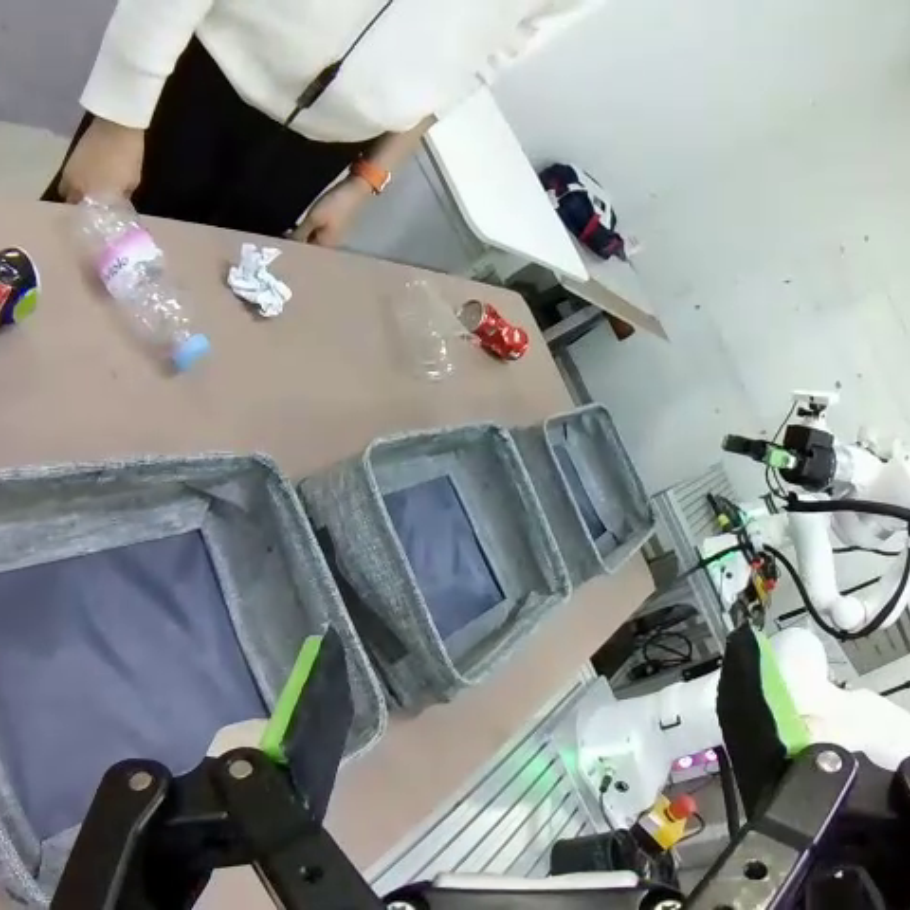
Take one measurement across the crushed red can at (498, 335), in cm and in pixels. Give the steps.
Actual size ≈ 11.6 cm
Edge pixels: (461, 308), (522, 353)
Size in the image = sqrt((522 - 461)^2 + (353 - 308)^2) = 76 px
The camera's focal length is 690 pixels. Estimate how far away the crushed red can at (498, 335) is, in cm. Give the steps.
Depth = focal length * actual size / size in the image = 690 * 11.6 / 76 = 105.3 cm
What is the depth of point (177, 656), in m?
0.421
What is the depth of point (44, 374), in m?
0.418
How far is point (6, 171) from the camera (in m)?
1.341
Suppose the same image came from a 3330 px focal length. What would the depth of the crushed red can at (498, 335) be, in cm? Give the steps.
Depth = focal length * actual size / size in the image = 3330 * 11.6 / 76 = 508.3 cm
